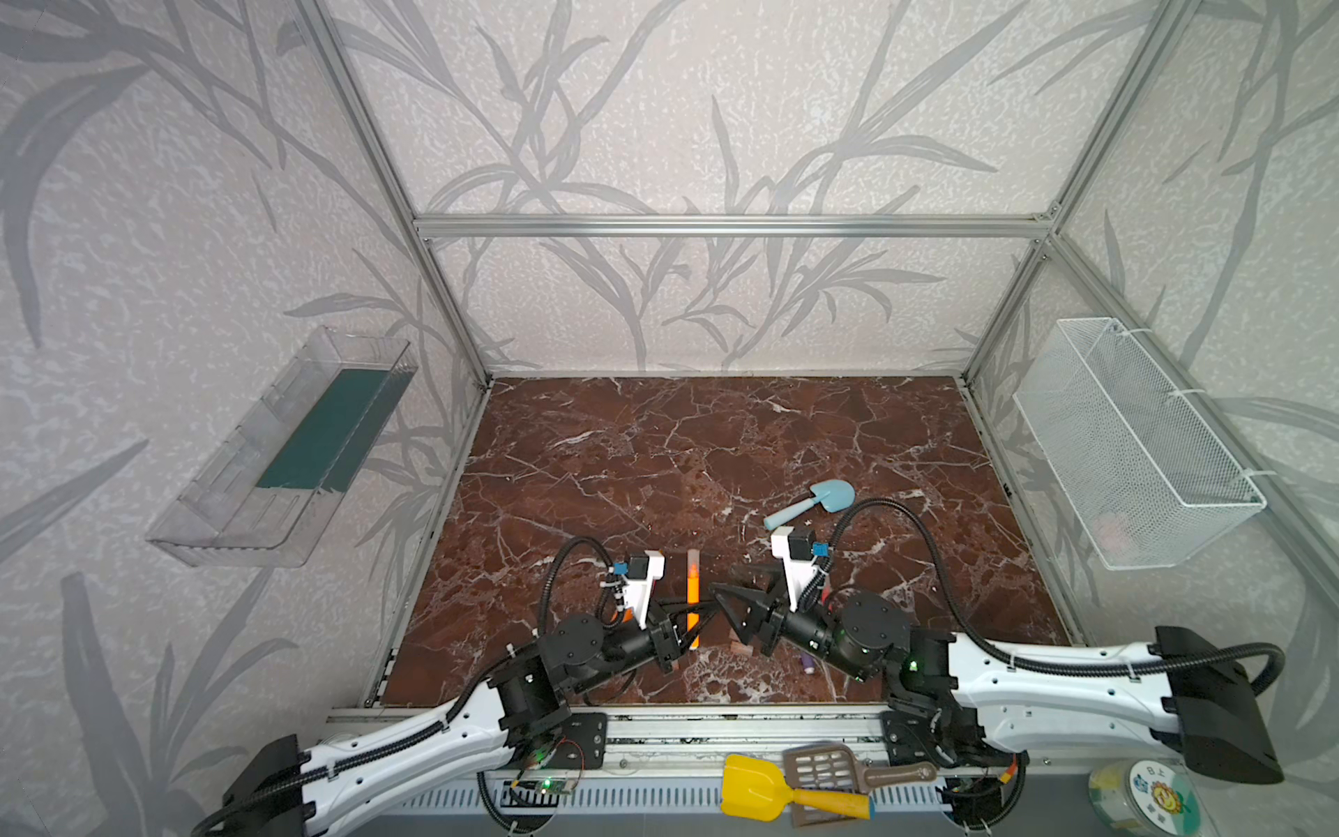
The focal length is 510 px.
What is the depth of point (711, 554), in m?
0.948
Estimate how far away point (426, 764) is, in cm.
52.9
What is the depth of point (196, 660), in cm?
58.0
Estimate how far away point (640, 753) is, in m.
0.745
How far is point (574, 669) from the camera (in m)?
0.574
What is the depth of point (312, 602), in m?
0.750
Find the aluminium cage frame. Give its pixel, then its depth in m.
(588, 718), 0.767 m
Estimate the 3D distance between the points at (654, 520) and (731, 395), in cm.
36.7
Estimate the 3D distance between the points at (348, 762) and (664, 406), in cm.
82.0
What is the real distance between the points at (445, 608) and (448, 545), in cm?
12.2
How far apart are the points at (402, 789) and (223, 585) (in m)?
0.330
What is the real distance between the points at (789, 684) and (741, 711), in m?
0.085
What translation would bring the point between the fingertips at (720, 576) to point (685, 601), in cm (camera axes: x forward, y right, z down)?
3.4, -4.6, 4.5
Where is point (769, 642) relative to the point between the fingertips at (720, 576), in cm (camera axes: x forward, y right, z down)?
-7.8, 5.4, 5.2
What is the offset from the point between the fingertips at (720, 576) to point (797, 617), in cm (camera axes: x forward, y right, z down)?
-6.6, 8.8, 2.8
